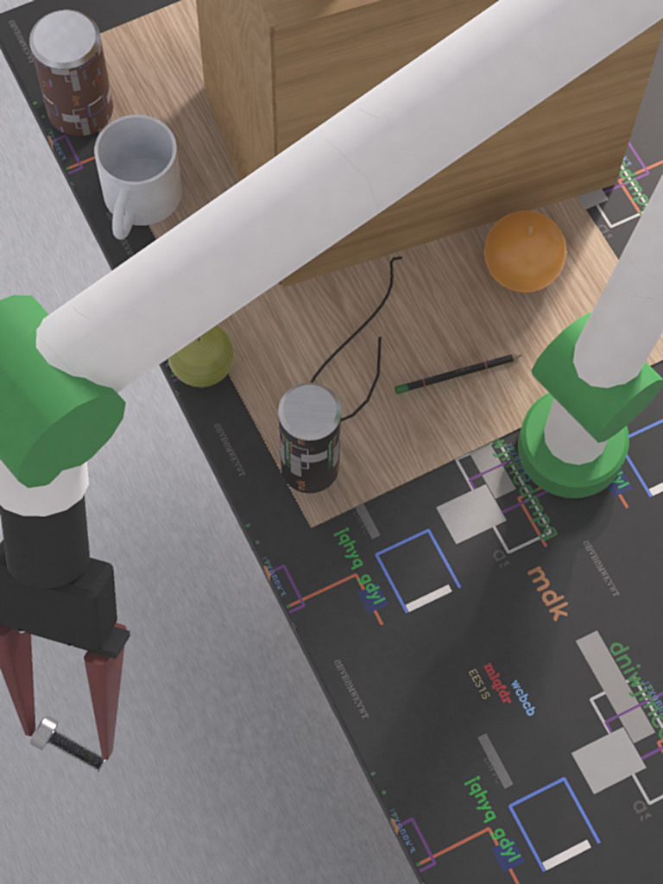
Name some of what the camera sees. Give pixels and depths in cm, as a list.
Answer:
- bolt (62, 742): 116.1 cm

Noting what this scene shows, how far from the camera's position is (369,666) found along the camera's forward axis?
58.71 inches

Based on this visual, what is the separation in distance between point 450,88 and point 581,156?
726mm

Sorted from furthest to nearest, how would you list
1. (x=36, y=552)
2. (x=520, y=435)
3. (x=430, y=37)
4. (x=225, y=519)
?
(x=225, y=519), (x=520, y=435), (x=430, y=37), (x=36, y=552)

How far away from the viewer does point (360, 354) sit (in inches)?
63.17

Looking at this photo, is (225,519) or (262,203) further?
(225,519)

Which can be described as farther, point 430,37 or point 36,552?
point 430,37

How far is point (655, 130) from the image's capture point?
5.594 ft

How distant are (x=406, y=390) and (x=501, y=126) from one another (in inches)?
26.44

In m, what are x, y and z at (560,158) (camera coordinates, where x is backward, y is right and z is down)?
(-1.591, 0.213, -0.264)

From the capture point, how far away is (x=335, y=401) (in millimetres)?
1439

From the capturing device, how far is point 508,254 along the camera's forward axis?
1576mm

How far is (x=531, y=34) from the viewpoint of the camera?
89.5cm

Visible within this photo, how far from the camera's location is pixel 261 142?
146.6 cm

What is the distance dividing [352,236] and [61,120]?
319mm

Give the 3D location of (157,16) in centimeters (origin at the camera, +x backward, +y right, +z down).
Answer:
(-174.9, -17.8, -43.5)

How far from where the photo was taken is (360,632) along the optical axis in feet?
4.93

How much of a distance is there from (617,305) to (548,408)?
258 mm
